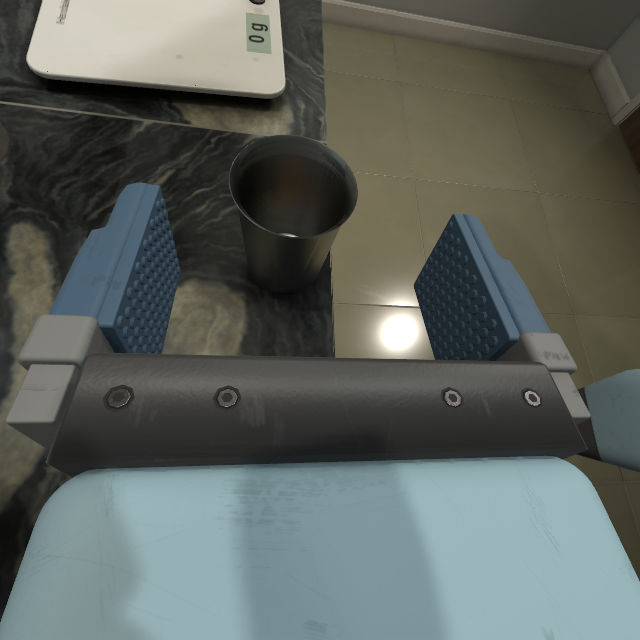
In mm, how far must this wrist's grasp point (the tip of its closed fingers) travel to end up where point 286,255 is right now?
87

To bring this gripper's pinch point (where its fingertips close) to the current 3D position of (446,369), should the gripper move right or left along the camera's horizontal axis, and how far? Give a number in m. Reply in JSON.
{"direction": "right", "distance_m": 0.030}

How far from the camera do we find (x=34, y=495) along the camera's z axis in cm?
20.6

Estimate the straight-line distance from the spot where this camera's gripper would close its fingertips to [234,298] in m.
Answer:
0.155

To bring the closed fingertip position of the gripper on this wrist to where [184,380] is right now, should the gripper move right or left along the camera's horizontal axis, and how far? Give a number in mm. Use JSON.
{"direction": "left", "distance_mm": 20}

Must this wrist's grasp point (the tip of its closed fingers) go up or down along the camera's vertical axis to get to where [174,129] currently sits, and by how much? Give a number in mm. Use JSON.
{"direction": "up", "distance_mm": 144}

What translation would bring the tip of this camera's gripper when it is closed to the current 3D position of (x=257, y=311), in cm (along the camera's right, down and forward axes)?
(-4.4, 2.1, 14.1)

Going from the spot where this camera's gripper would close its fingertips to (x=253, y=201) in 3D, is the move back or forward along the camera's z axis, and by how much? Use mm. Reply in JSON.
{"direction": "forward", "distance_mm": 114}

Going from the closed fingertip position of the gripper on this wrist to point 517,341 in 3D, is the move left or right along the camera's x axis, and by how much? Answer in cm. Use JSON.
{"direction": "right", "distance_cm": 5.6}

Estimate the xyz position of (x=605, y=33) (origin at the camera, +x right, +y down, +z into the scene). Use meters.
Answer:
(1.532, -1.537, 1.884)

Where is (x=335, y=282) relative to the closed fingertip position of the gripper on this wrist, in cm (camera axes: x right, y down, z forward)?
(6.0, -10.8, 114.3)

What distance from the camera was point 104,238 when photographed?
3.48 inches

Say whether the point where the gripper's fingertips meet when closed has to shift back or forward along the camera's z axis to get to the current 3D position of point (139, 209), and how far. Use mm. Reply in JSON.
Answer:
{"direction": "back", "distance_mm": 31}

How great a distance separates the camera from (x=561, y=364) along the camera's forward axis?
0.086 metres

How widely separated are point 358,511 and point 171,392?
37mm

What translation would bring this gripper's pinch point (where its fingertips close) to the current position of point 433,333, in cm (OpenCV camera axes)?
(4.6, 3.3, 0.2)

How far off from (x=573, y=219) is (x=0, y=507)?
200.4cm

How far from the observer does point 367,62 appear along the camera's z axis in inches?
68.54

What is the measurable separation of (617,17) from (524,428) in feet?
9.166

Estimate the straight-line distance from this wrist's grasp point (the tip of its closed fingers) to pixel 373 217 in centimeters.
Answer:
135.0
